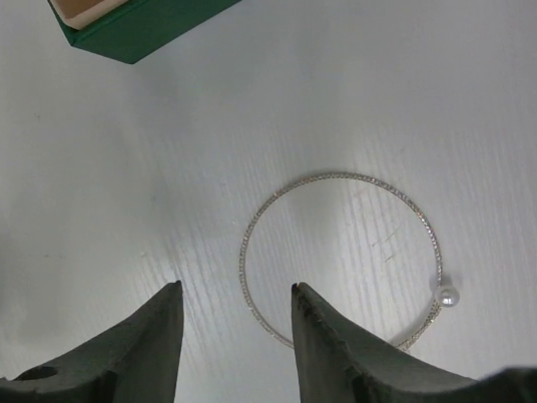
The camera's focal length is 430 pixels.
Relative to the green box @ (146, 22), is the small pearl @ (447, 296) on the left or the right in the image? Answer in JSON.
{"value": "right"}
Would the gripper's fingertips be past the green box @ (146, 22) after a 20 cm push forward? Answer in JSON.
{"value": true}
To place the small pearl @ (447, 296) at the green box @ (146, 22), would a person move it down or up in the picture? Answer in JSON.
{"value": "up"}
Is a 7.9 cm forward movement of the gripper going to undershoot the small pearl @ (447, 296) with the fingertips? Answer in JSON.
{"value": false}
